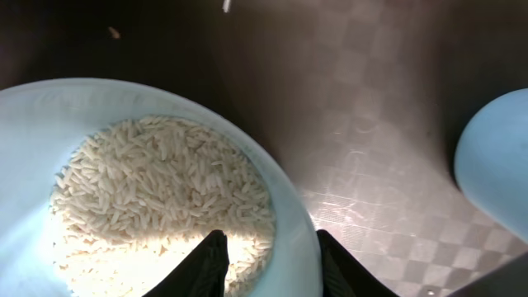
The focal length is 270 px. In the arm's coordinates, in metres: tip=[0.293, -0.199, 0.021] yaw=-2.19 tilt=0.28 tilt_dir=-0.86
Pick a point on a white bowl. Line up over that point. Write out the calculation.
White bowl: pixel (55, 110)
Going straight down, the gripper lands at: (261, 227)
Offset right in the image: about -0.068 m
Offset up in the image: about 0.046 m
Image right, in the arm's axes = (cos(yaw), sin(yaw)) = (cos(-2.19), sin(-2.19)) = (-0.580, -0.814)
Image up, in the arm's axes = (-sin(yaw), cos(yaw)) = (0.814, -0.580)
Move = offset right * image right + offset up * image up = -0.068 * (-0.580, -0.814) + 0.046 * (0.814, -0.580) = (0.077, 0.029) m
Goal = tip + move = (0.293, -0.199) + (0.077, 0.029) = (0.370, -0.170) m
Length of the move = sqrt(0.077^2 + 0.029^2) = 0.082 m
Lined up already (within 0.02 m)? 0.082 >= 0.02, so no
